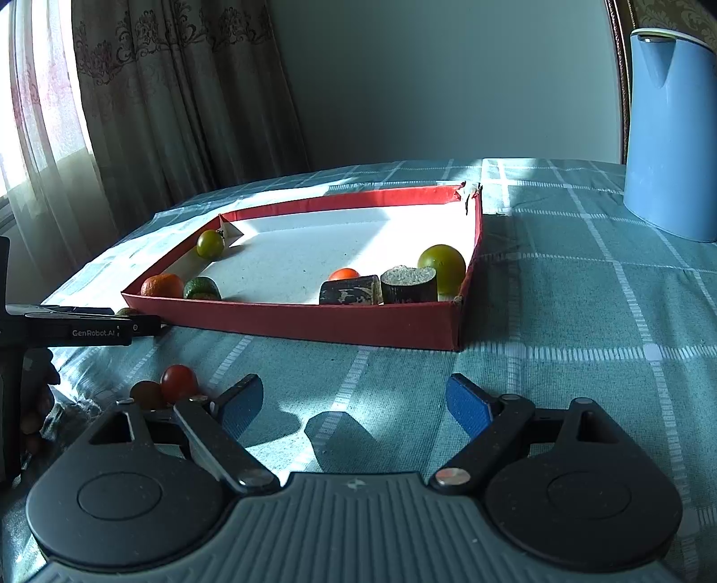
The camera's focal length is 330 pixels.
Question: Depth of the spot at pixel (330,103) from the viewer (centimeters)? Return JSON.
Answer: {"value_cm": 116.5}

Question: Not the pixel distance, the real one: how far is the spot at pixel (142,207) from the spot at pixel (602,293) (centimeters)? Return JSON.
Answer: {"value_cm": 119.2}

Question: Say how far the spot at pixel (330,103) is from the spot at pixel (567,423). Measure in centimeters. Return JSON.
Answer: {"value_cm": 136.3}

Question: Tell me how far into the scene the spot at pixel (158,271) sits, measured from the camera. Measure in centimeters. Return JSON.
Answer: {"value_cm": 32.6}

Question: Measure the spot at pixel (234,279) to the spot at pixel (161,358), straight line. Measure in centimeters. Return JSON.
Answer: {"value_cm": 11.0}

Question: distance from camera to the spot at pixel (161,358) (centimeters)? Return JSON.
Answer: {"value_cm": 23.7}

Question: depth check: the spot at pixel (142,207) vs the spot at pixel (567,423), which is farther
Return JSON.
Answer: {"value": "spot at pixel (142,207)"}

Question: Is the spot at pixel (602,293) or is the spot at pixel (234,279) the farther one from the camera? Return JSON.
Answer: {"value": "spot at pixel (234,279)"}

